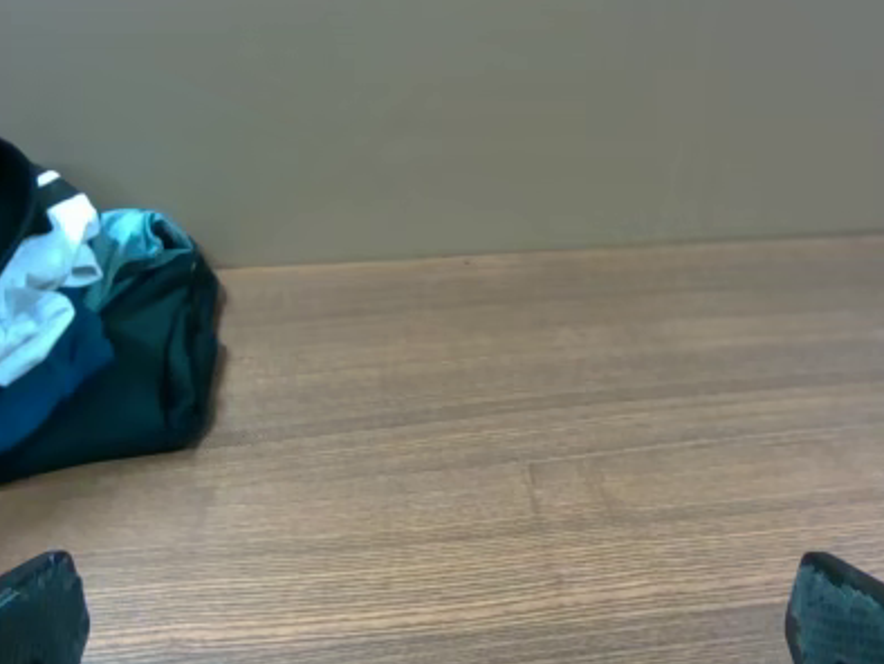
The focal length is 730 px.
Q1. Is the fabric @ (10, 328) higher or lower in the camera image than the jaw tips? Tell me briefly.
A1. In the camera image, the fabric @ (10, 328) appears higher than the jaw tips.

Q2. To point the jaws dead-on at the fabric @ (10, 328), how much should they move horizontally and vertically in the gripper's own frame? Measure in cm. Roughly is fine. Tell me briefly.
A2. Go 21 centimeters to the left and 8 centimeters down.

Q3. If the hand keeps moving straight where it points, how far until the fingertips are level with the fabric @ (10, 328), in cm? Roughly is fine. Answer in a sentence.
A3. To be level with the fabric @ (10, 328), the gripper must still advance 25 centimeters.

